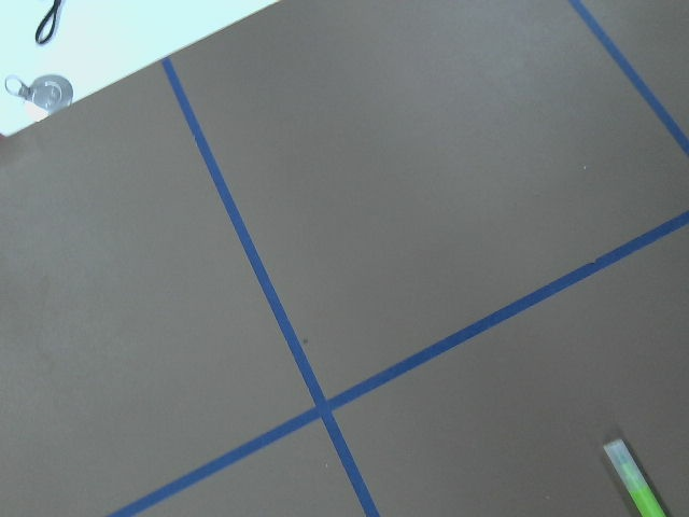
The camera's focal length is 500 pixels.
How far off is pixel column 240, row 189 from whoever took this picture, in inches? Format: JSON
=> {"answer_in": 19.6}
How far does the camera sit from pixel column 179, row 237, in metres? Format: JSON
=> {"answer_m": 0.490}
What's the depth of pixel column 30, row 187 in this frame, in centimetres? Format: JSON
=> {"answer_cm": 52.0}
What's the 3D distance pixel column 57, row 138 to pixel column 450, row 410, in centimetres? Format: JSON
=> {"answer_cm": 48.5}
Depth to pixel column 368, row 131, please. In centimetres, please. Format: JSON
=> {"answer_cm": 49.8}
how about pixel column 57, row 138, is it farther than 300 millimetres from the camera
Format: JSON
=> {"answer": true}
